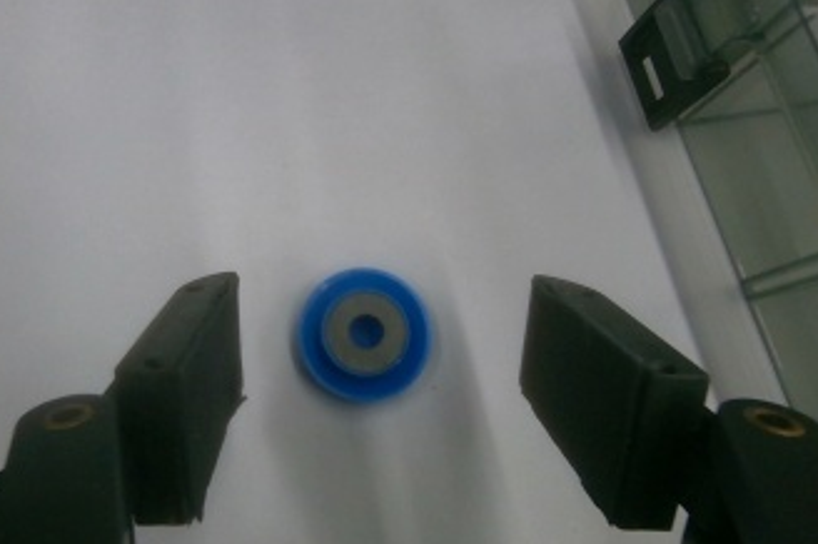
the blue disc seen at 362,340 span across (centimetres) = 2.9
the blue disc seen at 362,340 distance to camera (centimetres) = 11.9
